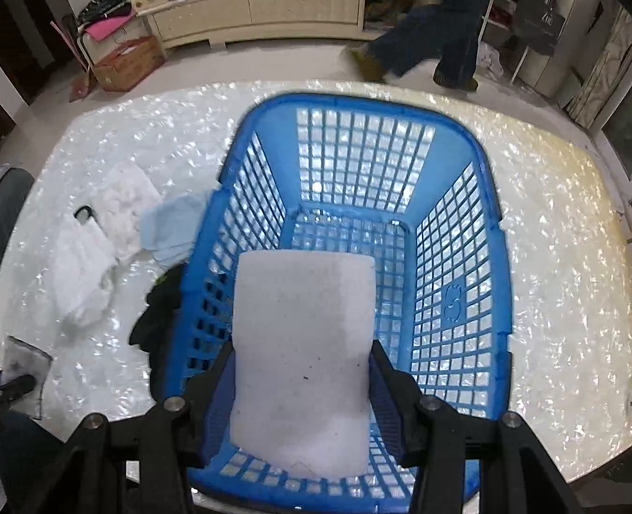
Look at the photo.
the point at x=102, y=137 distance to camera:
38 cm
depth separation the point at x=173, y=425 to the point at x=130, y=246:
22 cm
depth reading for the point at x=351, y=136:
20 cm
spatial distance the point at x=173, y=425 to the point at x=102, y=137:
54 cm
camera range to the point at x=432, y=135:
18 cm
